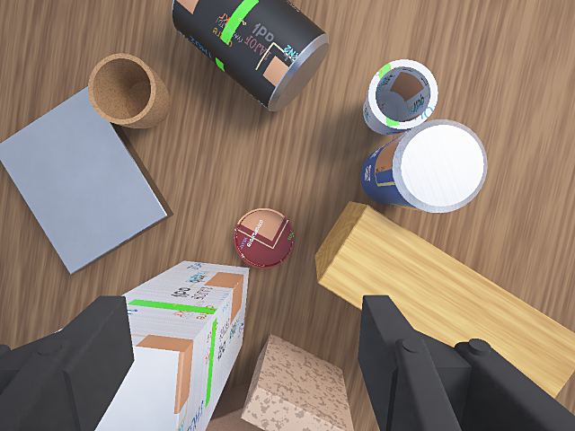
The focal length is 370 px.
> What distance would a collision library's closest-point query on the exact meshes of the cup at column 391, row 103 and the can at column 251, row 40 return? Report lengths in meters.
About 0.046 m.
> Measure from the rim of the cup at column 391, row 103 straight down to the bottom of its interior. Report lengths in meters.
About 0.067 m.
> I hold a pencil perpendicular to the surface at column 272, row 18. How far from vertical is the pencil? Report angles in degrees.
About 17 deg.
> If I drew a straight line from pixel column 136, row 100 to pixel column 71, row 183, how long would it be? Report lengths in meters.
About 0.097 m.
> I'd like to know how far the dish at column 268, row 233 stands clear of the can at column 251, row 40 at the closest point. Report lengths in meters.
About 0.086 m.
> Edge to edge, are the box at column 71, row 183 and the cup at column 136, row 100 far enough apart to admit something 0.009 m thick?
No.
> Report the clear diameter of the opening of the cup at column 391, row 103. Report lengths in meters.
About 0.039 m.
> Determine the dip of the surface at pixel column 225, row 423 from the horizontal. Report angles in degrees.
About 0 deg.
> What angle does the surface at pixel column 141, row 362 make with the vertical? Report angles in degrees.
About 90 deg.
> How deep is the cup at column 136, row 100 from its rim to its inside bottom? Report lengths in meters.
About 0.045 m.
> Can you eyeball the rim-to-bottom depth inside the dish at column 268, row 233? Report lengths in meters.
About 0.007 m.
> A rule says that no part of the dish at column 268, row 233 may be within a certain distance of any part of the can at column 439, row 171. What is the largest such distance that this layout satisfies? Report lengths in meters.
About 0.074 m.
